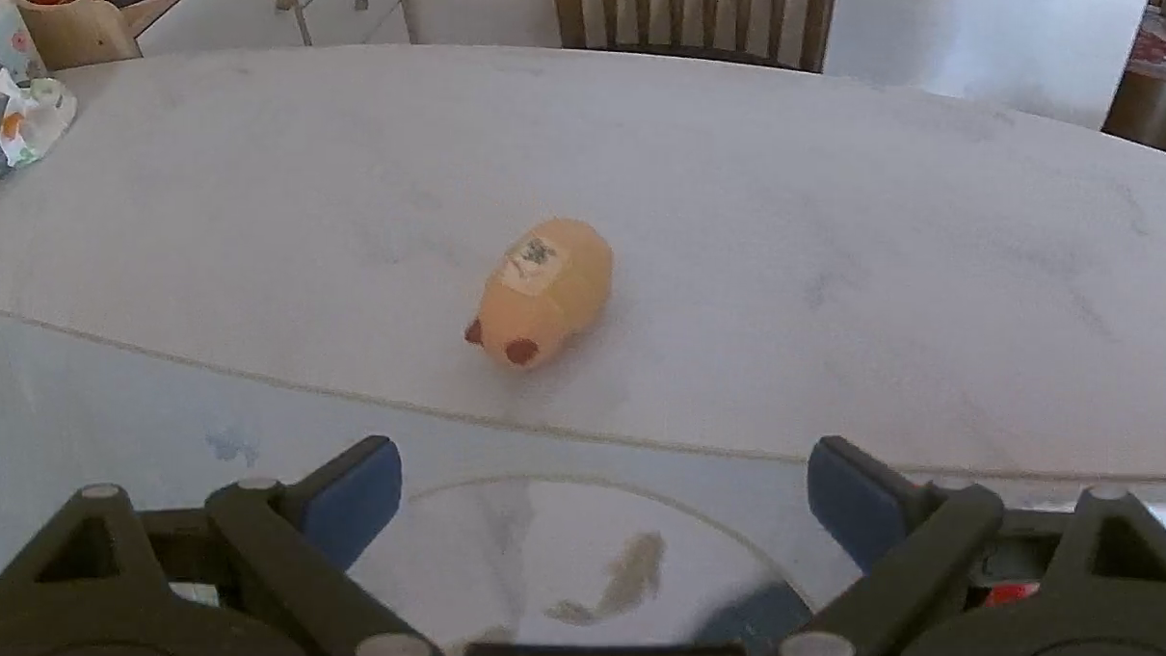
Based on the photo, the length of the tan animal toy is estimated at 0.07 m.
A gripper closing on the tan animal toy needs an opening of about 0.05 m.
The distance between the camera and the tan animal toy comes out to 0.30 m.
